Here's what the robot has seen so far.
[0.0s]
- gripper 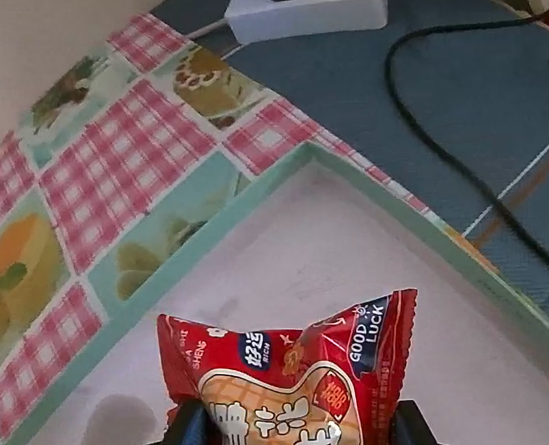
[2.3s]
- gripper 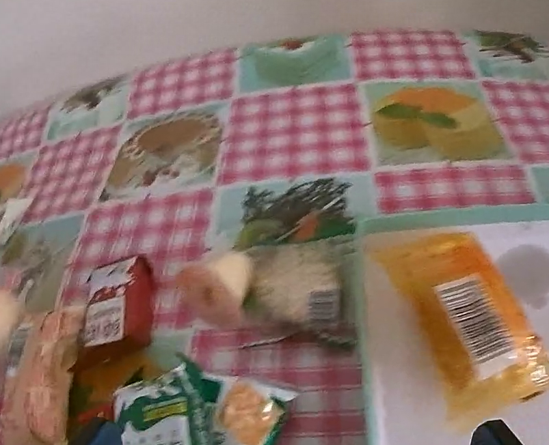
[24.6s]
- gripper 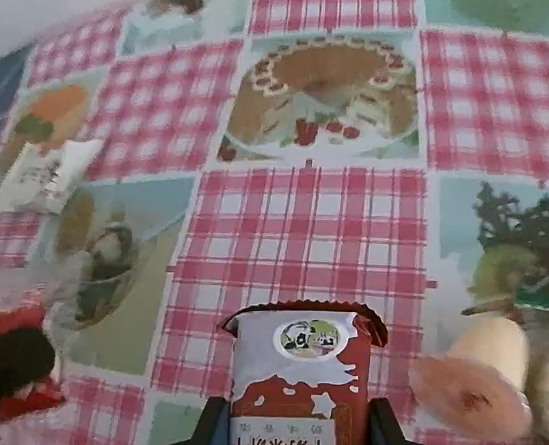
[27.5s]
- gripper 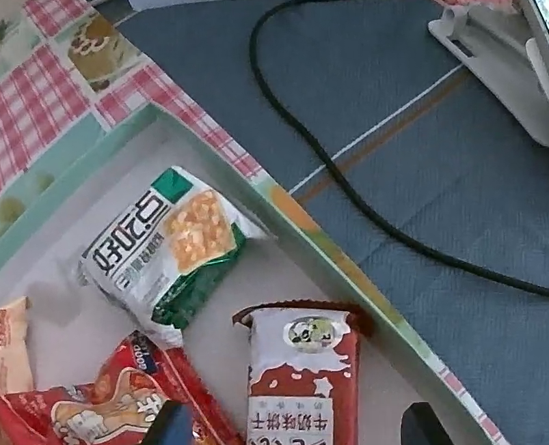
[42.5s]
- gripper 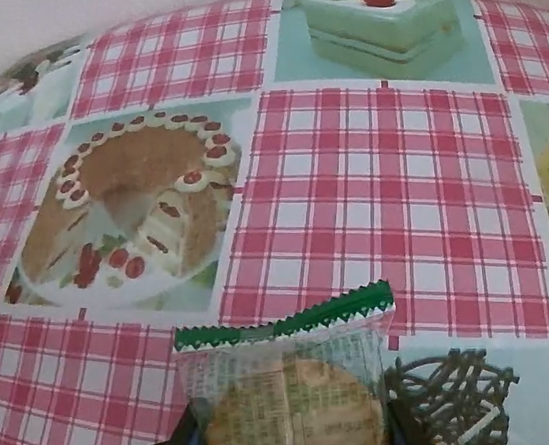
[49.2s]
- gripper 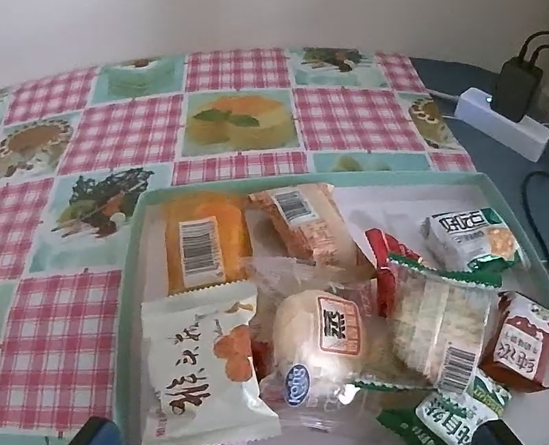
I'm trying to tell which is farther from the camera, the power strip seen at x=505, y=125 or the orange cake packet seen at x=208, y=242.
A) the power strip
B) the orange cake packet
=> A)
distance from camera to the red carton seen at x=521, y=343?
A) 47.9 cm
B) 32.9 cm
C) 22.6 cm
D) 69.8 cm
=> C)
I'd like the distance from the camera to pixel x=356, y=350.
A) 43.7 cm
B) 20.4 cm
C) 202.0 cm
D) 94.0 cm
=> B)
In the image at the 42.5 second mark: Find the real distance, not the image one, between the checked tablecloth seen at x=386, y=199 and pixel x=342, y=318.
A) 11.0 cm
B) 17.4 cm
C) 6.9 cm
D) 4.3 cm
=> C)
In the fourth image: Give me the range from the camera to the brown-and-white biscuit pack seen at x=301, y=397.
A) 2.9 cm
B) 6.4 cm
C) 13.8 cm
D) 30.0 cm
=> C)
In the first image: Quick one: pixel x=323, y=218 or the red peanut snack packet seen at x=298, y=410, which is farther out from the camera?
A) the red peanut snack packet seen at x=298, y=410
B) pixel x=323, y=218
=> B)
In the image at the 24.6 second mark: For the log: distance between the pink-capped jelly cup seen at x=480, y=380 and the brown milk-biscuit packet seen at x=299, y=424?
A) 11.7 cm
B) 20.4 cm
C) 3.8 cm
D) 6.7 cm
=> D)
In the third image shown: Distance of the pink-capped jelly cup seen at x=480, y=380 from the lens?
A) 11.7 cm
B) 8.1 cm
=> A)
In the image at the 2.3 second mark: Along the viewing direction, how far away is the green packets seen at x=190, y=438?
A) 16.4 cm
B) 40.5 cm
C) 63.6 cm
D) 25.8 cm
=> A)
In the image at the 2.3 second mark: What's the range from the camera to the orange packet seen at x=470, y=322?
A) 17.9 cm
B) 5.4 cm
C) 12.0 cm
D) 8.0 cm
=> A)
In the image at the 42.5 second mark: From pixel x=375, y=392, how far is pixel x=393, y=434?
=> 1.3 cm
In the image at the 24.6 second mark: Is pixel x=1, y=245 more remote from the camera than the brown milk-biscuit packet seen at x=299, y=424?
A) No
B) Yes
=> B)
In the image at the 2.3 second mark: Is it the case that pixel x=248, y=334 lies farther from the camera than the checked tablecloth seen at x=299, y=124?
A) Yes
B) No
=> B)
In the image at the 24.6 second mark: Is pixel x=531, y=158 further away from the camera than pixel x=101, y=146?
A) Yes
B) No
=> B)
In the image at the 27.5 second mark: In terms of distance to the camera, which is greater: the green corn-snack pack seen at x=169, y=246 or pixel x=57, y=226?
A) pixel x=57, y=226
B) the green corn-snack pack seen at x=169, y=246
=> A)
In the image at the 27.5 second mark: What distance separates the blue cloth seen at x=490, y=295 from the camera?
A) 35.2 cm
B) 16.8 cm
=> B)
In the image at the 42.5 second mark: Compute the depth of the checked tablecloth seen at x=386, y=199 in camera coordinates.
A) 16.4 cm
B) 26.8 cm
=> A)
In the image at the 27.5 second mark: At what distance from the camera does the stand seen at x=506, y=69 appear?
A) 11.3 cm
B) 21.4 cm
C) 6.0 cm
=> B)
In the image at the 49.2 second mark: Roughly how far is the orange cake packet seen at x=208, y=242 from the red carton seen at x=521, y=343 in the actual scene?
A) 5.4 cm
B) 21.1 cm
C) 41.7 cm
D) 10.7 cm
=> B)
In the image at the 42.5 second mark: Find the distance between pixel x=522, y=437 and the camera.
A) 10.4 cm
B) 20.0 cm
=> A)
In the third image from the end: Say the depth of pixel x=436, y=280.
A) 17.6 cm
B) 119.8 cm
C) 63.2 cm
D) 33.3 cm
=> A)
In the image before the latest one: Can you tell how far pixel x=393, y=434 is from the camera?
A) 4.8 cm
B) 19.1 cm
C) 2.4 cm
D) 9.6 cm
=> D)
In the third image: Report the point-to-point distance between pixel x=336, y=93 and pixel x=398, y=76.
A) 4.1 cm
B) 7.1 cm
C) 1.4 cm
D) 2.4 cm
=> A)
